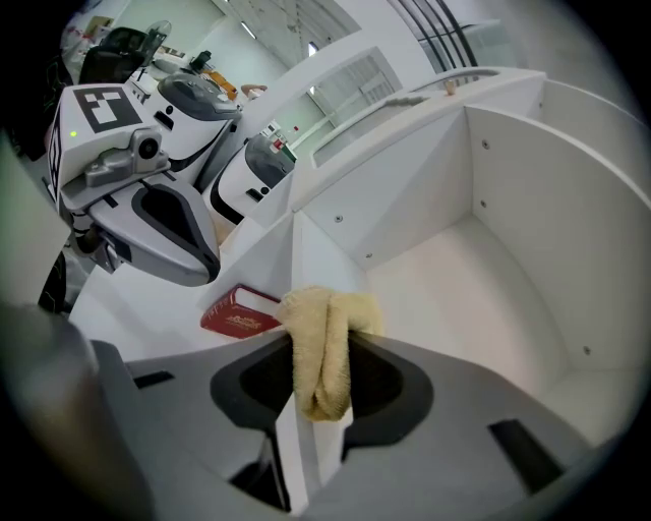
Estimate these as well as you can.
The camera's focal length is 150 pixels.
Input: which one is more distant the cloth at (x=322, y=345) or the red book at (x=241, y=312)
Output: the red book
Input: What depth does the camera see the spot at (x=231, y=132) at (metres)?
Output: approximately 0.957 m
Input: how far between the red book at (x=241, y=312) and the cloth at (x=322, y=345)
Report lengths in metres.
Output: approximately 0.352 m
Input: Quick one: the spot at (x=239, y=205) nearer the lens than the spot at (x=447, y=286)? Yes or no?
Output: no
